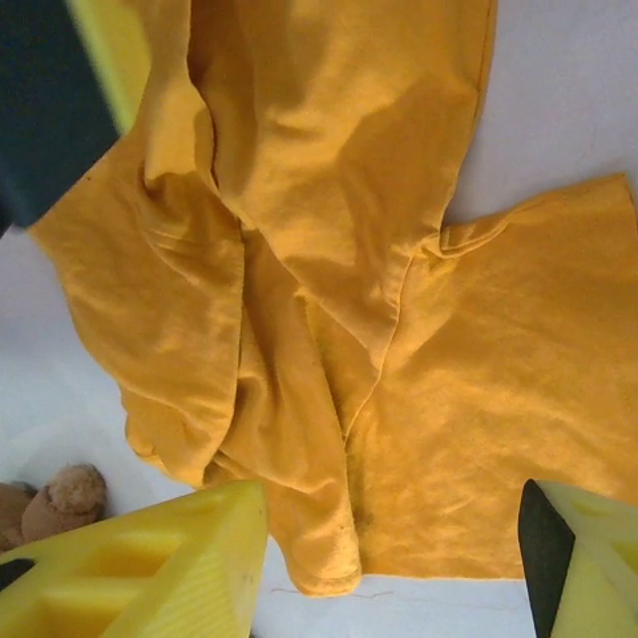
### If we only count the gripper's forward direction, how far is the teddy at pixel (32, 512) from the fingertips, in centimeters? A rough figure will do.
20 centimeters.

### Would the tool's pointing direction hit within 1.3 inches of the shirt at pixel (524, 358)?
No.

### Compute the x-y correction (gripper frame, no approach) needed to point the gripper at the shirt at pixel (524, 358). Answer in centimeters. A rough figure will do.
Right: 5 centimeters, down: 4 centimeters.

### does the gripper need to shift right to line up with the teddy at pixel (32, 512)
No.

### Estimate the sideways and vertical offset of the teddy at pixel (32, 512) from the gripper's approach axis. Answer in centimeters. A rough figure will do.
Left: 26 centimeters, down: 22 centimeters.

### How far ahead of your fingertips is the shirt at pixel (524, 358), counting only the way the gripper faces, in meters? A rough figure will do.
0.12 meters.

